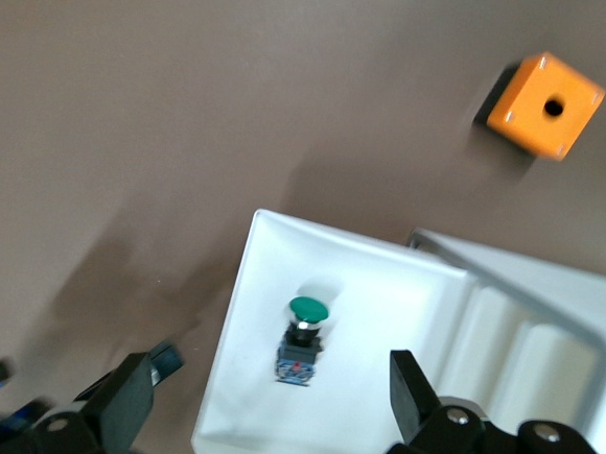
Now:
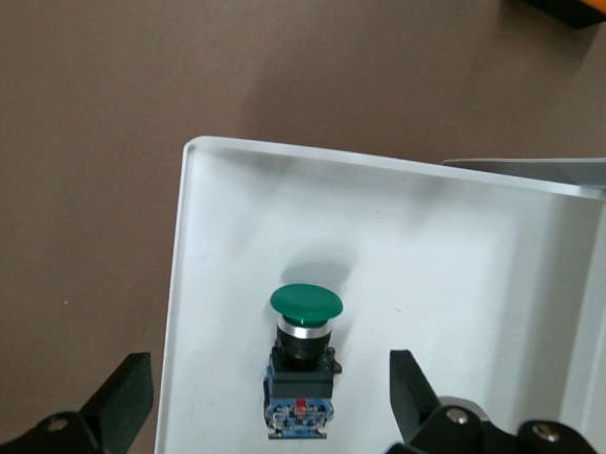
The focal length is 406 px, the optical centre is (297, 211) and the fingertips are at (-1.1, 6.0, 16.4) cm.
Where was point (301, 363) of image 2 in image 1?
[301, 342]
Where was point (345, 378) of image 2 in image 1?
[325, 355]
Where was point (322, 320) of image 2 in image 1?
[316, 320]
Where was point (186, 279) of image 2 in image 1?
[243, 284]
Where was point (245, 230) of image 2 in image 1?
[281, 262]
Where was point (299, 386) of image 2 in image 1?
[297, 354]
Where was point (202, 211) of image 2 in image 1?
[259, 249]
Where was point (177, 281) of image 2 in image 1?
[238, 285]
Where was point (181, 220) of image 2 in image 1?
[247, 253]
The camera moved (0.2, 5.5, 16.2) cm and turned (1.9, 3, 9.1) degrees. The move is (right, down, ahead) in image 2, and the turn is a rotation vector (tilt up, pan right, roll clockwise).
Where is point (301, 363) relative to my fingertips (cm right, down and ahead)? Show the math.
In image 1: (301, 342)
Lens distortion: small
Without the rotation = (301, 342) rotated by (-1.9, -3, -9.1) degrees = (302, 356)
Parallax in y = 356 - 363 = -7 px, too small to triangulate
Depth by eye ≈ 21.2 cm
Right of the camera = (x - centre x) · depth / focal length = (301 - 297) · 21.2 / 406 = 0.2 cm
Down from the camera = (y - centre y) · depth / focal length = (363 - 211) · 21.2 / 406 = 7.9 cm
Offset = (right, down, depth) - fingertips = (0.2, 7.9, 21.2) - (-1.1, 6.0, 16.4) = (1.3, 1.9, 4.8) cm
Between the fingers? no
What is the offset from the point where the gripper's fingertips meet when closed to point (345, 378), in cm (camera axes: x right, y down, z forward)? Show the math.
In image 1: (325, 355)
Lens distortion: small
Without the rotation = (325, 355) rotated by (-1.9, -3, -9.1) degrees = (328, 365)
Parallax in x = 328 - 345 = -17 px
Pixels from centre = 328 - 297 = 31 px
Depth = (focal length · move right - pixels from centre · move ahead) / parallax = (406 · 0.2 - 31 · 16.2) / (-17) = (81.2 - 502.2) / (-17) = -421 / (-17) = 24.8 cm
Right of the camera = (x - centre x) · depth / focal length = (345 - 297) · 24.8 / 406 = 2.9 cm
Down from the camera = (y - centre y) · depth / focal length = (378 - 211) · 24.8 / 406 = 10.2 cm
Offset = (right, down, depth) - fingertips = (2.9, 10.2, 24.8) - (-1.1, 6.0, 16.4) = (4.0, 4.2, 8.4) cm
Between the fingers? no
